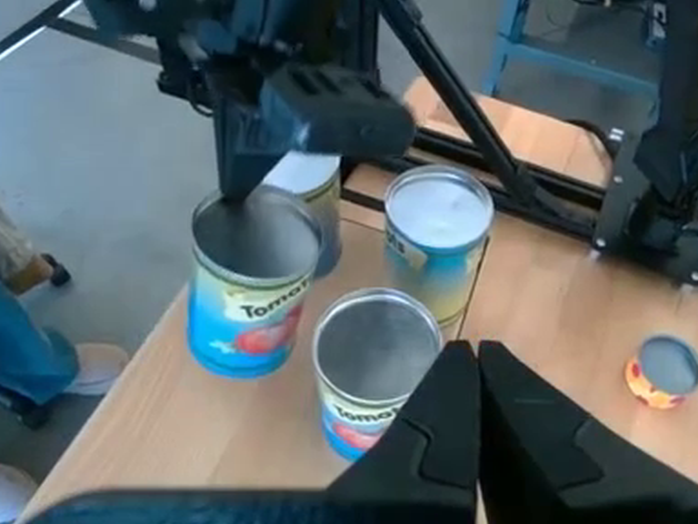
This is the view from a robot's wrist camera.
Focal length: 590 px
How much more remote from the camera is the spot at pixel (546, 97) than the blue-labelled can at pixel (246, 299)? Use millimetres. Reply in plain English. The gap is 1739 mm.
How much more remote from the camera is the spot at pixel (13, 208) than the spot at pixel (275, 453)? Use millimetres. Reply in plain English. The gap is 1338 mm.
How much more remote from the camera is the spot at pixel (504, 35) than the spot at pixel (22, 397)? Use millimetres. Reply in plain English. The gap is 494 mm.
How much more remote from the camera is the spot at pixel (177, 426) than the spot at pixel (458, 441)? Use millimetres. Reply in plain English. The gap is 311 mm.
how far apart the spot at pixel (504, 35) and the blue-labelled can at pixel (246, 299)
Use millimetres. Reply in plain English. They're about 1780 mm apart.
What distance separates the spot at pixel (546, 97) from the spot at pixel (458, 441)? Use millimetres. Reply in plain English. Approximately 2174 mm.
